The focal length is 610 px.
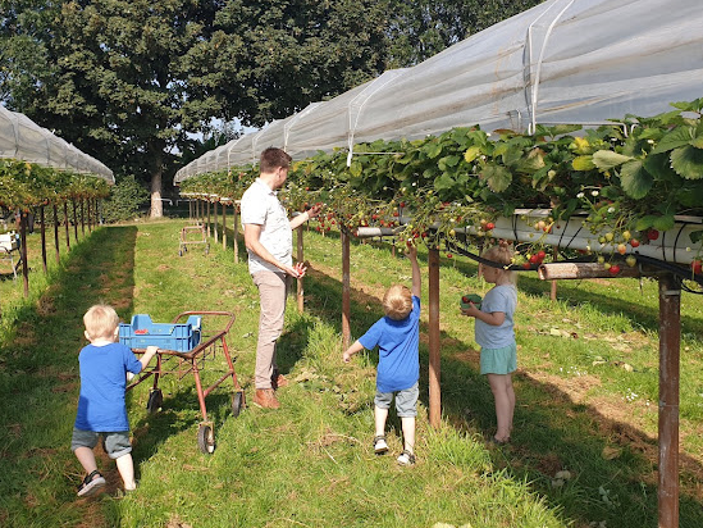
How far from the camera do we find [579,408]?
537 centimetres

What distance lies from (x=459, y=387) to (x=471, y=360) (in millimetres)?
1012

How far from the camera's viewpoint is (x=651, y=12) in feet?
8.45

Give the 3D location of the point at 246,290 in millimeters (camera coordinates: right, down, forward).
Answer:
(-1791, 449, 10542)

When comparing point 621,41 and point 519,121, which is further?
point 519,121

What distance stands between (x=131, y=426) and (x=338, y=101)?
449 centimetres

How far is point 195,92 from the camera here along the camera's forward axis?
1221 inches

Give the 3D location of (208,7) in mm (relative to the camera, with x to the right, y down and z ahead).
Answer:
(-7227, -12975, 31227)

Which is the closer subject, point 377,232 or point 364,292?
point 377,232

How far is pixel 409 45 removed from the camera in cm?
3351

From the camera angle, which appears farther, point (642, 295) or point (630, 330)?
point (642, 295)

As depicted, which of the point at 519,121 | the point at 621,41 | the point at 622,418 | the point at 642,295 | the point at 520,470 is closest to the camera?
the point at 621,41

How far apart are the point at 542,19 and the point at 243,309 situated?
22.2 ft

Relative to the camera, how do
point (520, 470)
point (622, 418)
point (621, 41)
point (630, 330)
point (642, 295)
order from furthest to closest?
point (642, 295)
point (630, 330)
point (622, 418)
point (520, 470)
point (621, 41)

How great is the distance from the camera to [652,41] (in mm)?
2534

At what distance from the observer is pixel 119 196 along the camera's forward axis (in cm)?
3235

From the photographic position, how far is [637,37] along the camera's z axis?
8.60 ft

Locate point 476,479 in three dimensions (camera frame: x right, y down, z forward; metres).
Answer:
(0.82, 1.41, 3.98)

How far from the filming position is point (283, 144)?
1062cm

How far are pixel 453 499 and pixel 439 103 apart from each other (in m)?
2.75

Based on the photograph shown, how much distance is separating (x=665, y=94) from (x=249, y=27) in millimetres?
31076

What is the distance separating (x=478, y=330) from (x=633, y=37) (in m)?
2.58

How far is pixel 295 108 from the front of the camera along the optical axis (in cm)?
3247
